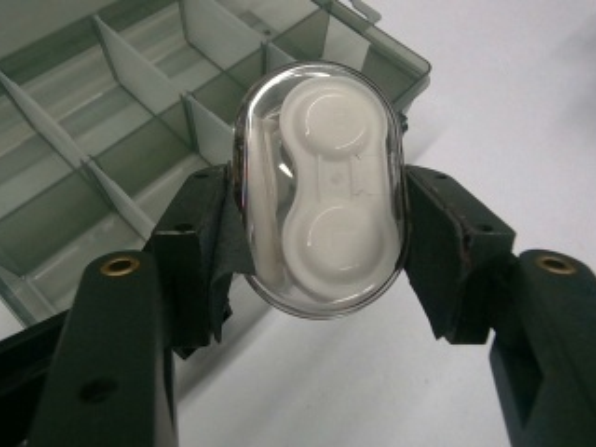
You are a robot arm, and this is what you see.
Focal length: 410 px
- The spot at <568, 103> is how far from the camera?
- 0.256 metres
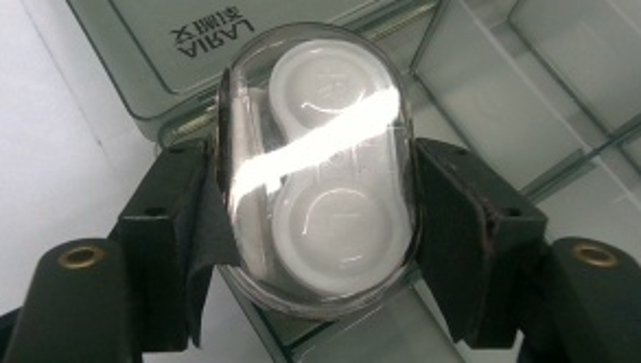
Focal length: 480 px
- The smoky grey organizer box seen at <613, 66> is how far from the camera?
- 0.168 metres
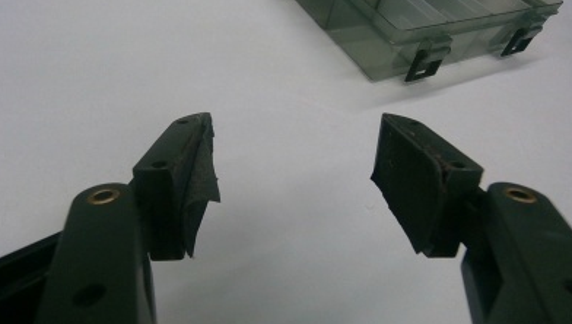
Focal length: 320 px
- The spot at <304, 152> is how far from the camera?
- 0.176 metres
